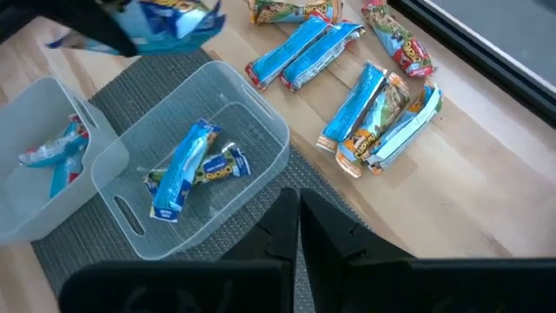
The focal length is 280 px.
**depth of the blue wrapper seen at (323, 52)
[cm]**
About 37 cm from the camera.

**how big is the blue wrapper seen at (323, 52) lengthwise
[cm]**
Estimated 12 cm.

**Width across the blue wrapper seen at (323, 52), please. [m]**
Roughly 0.03 m.

